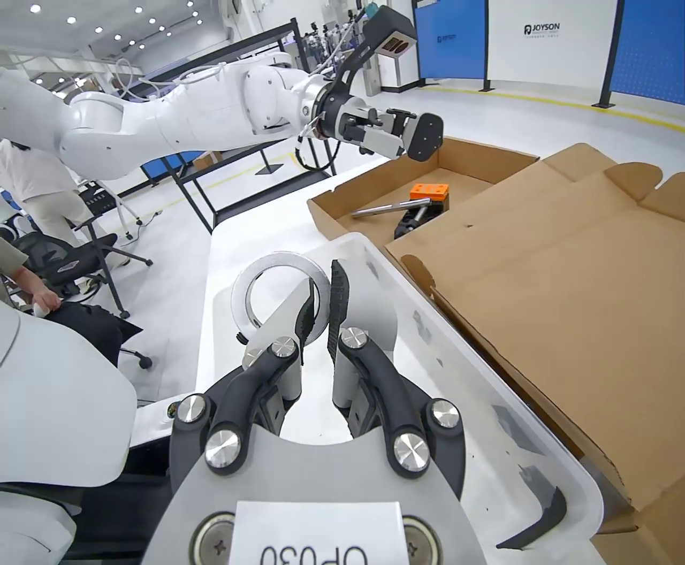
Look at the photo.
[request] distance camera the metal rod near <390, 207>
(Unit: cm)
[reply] ~47.3 cm.
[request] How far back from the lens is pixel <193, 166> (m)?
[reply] ~2.143 m.
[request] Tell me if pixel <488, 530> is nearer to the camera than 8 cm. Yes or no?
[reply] No.
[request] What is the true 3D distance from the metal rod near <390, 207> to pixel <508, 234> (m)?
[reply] ~0.210 m.
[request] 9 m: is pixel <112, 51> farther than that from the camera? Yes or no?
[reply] No.
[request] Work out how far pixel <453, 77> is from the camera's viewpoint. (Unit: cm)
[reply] ~310.7 cm.
